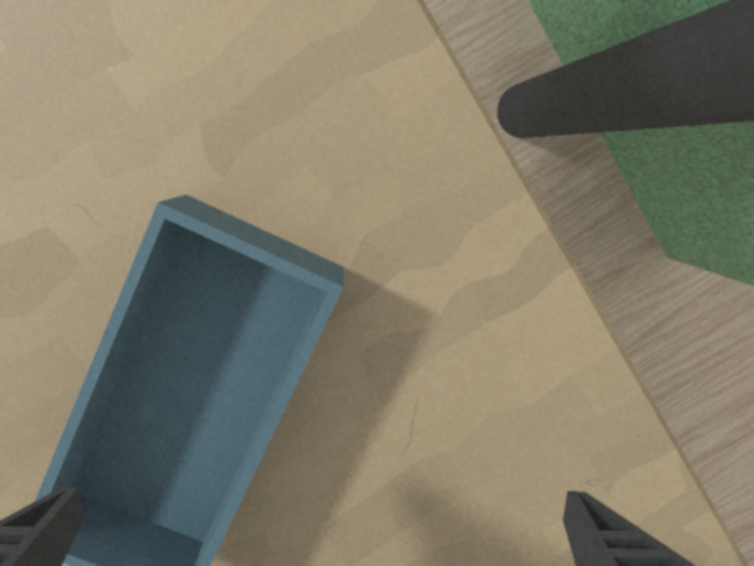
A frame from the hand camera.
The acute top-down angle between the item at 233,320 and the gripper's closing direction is 65°.
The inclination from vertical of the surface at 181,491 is 90°.
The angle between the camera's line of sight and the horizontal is 78°.
